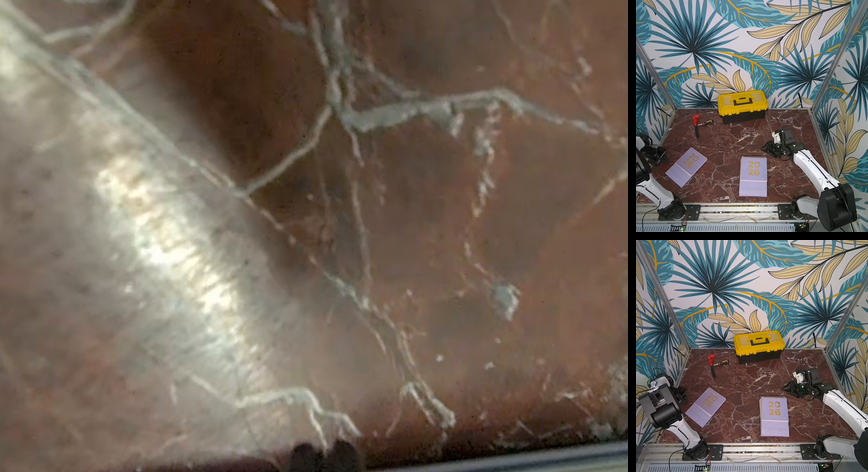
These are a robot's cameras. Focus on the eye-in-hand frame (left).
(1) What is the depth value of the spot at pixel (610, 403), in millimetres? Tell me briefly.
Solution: The spot at pixel (610, 403) sits 149 millimeters from the camera.
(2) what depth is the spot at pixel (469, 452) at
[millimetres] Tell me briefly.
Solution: The depth at the spot at pixel (469, 452) is 150 millimeters.
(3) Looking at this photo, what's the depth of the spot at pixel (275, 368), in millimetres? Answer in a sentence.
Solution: The image puts the spot at pixel (275, 368) at a depth of 119 millimeters.
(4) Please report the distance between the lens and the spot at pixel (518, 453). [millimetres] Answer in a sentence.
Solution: Measured from the camera, the spot at pixel (518, 453) is 154 millimeters away.
